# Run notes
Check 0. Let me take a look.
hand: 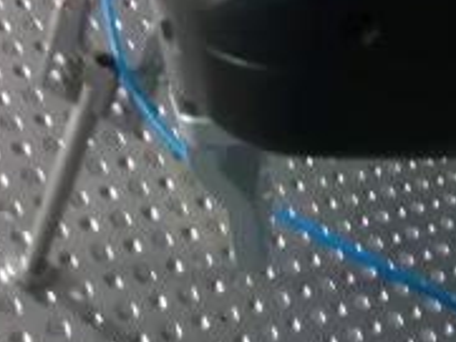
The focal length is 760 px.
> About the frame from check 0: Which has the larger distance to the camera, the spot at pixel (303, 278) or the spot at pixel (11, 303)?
The farther one is the spot at pixel (303, 278).
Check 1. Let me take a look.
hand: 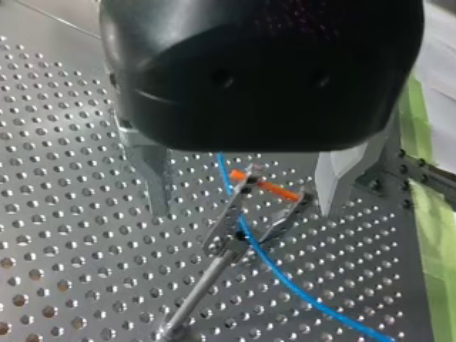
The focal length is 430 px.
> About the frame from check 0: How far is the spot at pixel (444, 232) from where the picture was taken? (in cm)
Looks like 42.0 cm.
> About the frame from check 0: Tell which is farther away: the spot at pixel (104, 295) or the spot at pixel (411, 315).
The more distant is the spot at pixel (411, 315).
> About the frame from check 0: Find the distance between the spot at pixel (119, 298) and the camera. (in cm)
Looks like 32.8 cm.
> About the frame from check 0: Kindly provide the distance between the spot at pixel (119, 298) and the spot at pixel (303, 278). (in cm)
They're about 9.0 cm apart.
